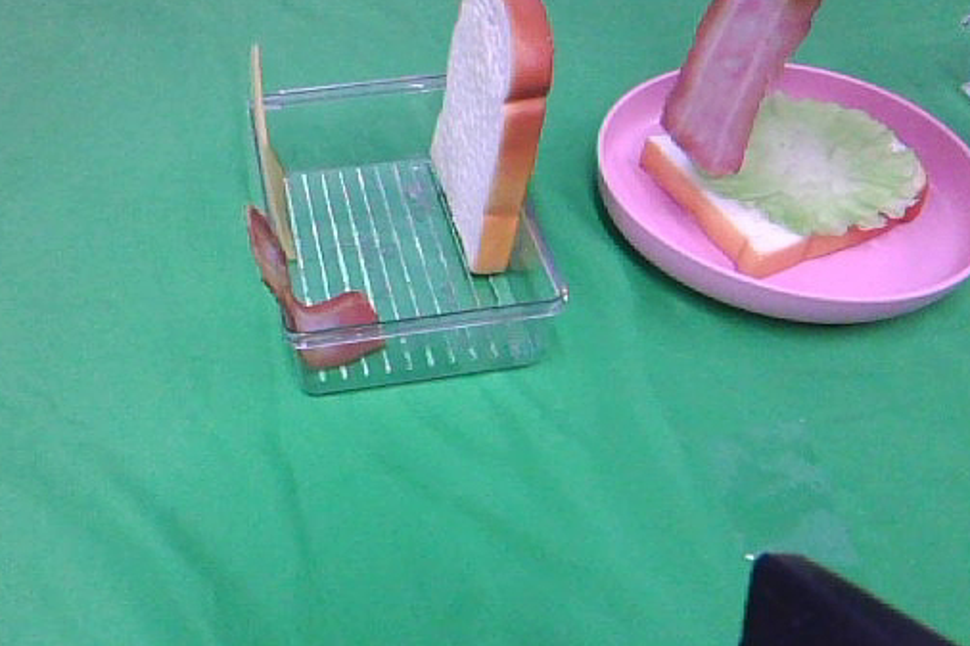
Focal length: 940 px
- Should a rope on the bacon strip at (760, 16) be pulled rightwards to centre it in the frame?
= no
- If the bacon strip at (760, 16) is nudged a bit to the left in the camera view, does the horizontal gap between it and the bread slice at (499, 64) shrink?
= yes
